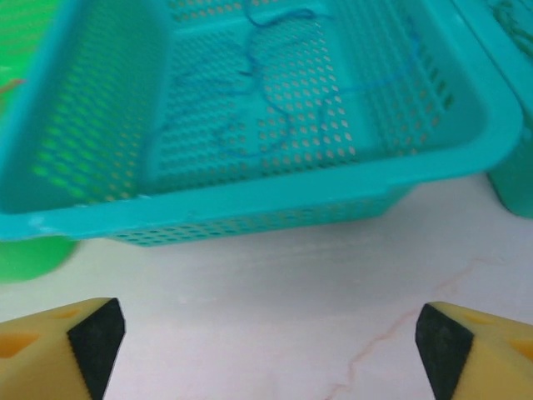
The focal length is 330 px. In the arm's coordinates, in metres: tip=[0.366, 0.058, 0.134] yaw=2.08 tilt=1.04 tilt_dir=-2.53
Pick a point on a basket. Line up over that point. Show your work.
Basket: at (172, 121)
Where the gripper would land: (303, 363)
Error right in the image ≈ -0.114 m
Error up in the image ≈ 0.212 m
Image right, in the arm's axes = (cos(yaw), sin(yaw)) = (cos(2.08), sin(2.08)) = (-0.487, 0.873)
Image up, in the arm's axes = (-sin(yaw), cos(yaw)) = (-0.873, -0.487)
Move = error right × image right + error up × image up = -0.114 × (-0.487, 0.873) + 0.212 × (-0.873, -0.487) = (-0.130, -0.203) m
Target = tip + move = (0.366, 0.058) + (-0.130, -0.203) = (0.236, -0.145) m
Length of the move = √((-0.130)² + (-0.203)²) = 0.241 m
Lined up before moving (within 0.02 m)? 0.241 ≥ 0.02, so no
